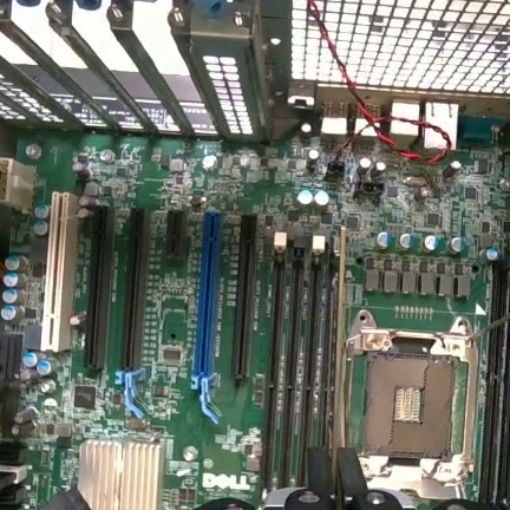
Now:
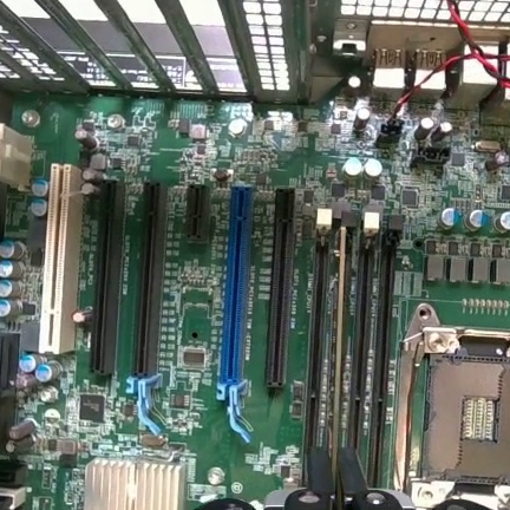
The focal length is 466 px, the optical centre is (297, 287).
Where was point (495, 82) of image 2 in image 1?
[416, 133]
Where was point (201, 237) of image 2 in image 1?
[178, 254]
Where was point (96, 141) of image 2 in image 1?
[89, 171]
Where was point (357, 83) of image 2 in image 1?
[308, 129]
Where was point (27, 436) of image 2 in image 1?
[29, 421]
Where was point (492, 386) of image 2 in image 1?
[419, 378]
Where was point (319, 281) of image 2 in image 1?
[277, 291]
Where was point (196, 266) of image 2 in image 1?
[174, 278]
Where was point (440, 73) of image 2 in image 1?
[375, 125]
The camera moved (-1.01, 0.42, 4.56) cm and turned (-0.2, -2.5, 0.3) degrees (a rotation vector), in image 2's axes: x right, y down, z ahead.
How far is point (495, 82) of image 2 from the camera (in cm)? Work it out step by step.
Same point in image 1: (416, 133)
Lens distortion: small
With the camera's turn undone = (416, 133) rotated by (0.2, 2.5, -0.3) degrees = (437, 129)
Parallax in x = 437 − 495 = -58 px
Pixels from centre = 437 − 297 = 140 px
Depth = (focal length × move right − pixels from centre × move ahead) / parallax = (466 × (-1.01) − 140 × 4.56) / (-58) = (-470.66 − 638.4) / (-58) = -1109.06 / (-58) = 19.1 cm
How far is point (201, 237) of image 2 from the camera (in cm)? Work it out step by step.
Same point in image 1: (178, 254)
Lens distortion: small
With the camera's turn undone = (178, 254) rotated by (0.2, 2.5, -0.3) degrees = (199, 253)
Parallax in y = 253 − 237 = 16 px
Pixels from centre = 253 − 287 = -34 px
Depth = (focal length × move down − pixels from centre × move ahead) / parallax = (466 × 0.42 − (-34) × 4.56) / 16 = (195.72 − (-155.04)) / 16 = 350.76 / 16 = 21.9 cm
